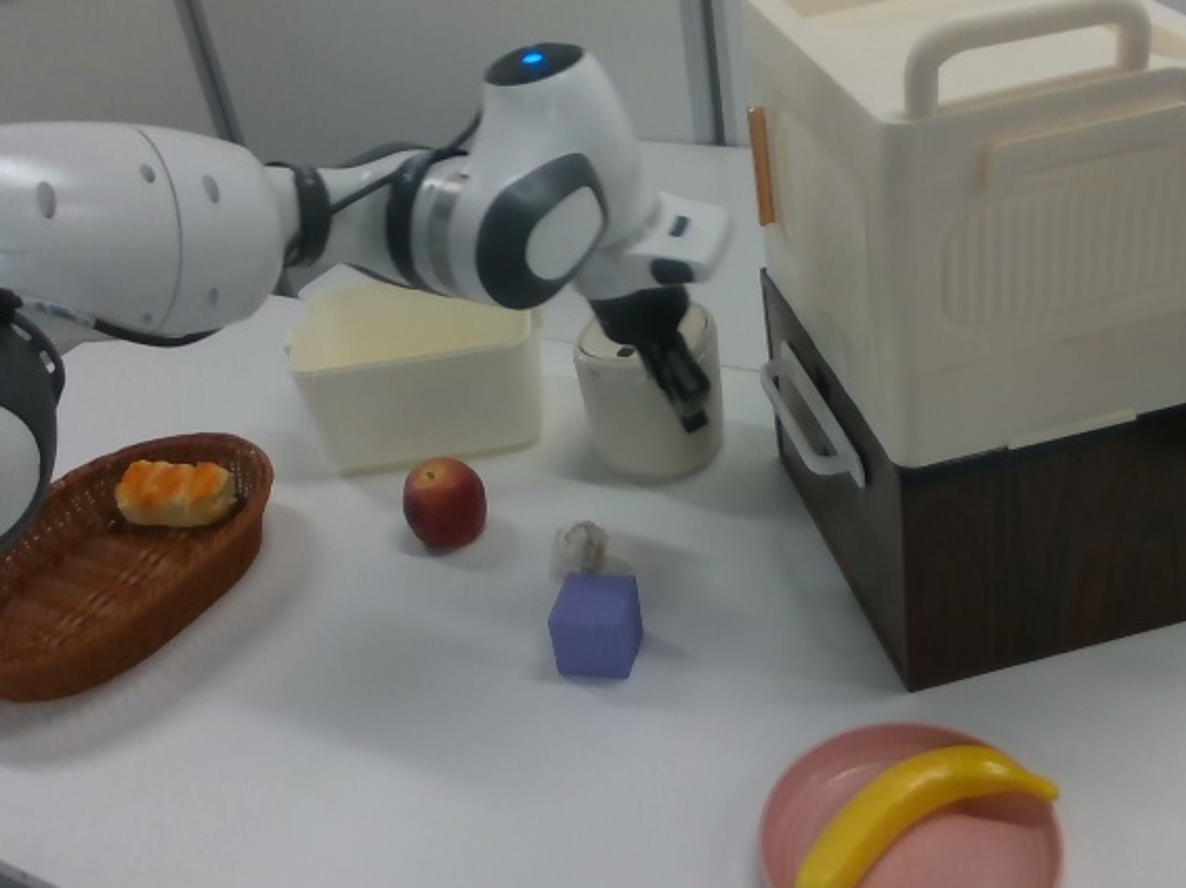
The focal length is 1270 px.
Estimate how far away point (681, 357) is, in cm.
98.2
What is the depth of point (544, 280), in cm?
82.4
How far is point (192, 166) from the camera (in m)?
0.627
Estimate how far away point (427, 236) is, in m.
0.823
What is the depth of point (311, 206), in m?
0.814
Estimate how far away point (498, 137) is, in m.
0.814
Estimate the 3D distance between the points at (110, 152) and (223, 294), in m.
0.085
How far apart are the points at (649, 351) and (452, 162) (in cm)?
23.3
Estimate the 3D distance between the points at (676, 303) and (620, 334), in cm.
4.9
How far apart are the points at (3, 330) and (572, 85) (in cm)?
39.5
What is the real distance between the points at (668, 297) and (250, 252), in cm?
37.1
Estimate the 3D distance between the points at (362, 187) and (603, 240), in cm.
16.7
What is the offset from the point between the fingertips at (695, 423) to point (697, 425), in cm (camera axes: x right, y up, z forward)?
0.1, -0.2, -1.8
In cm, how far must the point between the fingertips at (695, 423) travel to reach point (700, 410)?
2.9
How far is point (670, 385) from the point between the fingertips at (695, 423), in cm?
6.9
